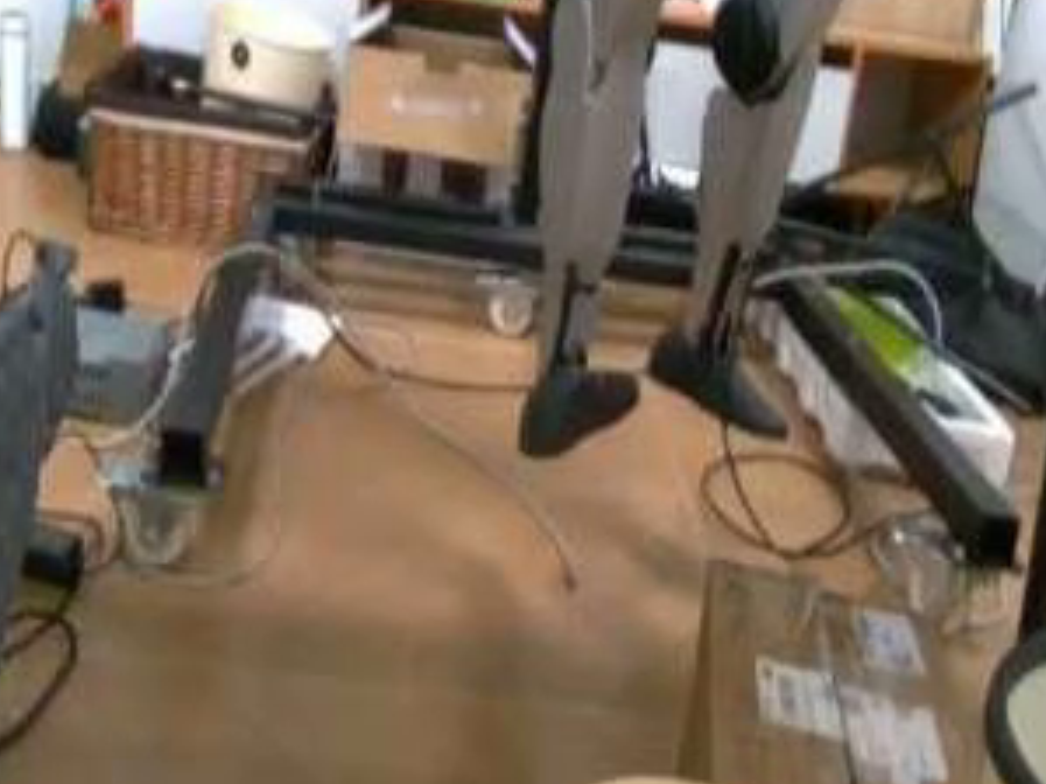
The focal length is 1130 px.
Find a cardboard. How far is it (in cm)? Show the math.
Position in the image: (428, 92)
Opposite edges: (347, 84), (521, 106)
Span in pixels = √((521 - 347)² + (106 - 84)²) = 175 px
Physical span ≈ 32.6 cm
Depth = focal length × physical span / span in pixels = 1130 × 32.6 / 175 = 210.5 cm
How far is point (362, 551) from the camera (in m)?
1.426
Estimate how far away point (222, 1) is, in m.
2.199
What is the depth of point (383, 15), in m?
2.238
